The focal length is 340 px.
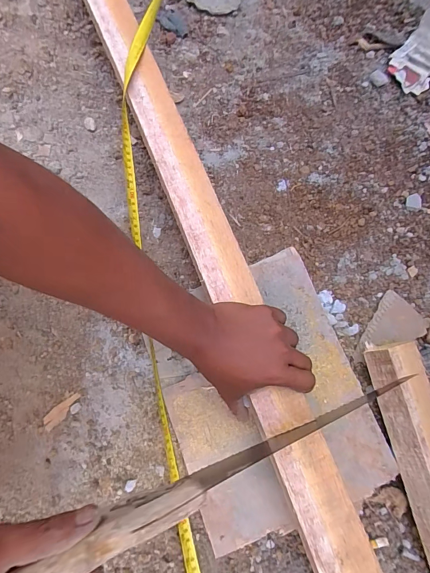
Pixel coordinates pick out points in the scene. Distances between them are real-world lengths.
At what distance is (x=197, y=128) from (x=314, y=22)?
29.8 cm

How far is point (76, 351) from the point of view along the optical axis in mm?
465

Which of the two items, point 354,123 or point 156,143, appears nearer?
point 156,143

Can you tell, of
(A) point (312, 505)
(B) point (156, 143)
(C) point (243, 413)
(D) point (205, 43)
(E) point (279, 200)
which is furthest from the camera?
(D) point (205, 43)

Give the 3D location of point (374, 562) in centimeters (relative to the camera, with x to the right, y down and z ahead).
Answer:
(14.7, 25.6, 32.5)

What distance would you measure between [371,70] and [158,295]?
1.898 ft

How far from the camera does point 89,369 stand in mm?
460

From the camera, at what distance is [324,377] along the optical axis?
1.472 feet

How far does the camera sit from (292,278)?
0.483 m

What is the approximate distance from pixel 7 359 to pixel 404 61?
78.1 cm

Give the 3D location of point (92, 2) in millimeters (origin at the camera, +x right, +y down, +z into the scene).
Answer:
(-185, -430, 499)

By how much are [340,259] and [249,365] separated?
25.0cm

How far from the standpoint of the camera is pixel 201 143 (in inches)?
21.61

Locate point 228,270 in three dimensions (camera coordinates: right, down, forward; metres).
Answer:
(0.016, -0.019, 0.399)

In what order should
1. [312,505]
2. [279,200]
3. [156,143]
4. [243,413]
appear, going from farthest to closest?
[279,200] > [156,143] > [243,413] > [312,505]

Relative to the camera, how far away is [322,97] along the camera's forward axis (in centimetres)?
57.2

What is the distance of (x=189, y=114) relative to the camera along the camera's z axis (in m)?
0.566

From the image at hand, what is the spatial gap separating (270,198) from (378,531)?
0.460 metres

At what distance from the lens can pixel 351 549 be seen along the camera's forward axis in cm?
32.6

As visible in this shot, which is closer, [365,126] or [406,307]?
[406,307]

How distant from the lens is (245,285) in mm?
393

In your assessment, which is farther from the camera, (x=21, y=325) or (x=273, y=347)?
(x=21, y=325)

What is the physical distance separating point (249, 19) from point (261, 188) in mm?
340
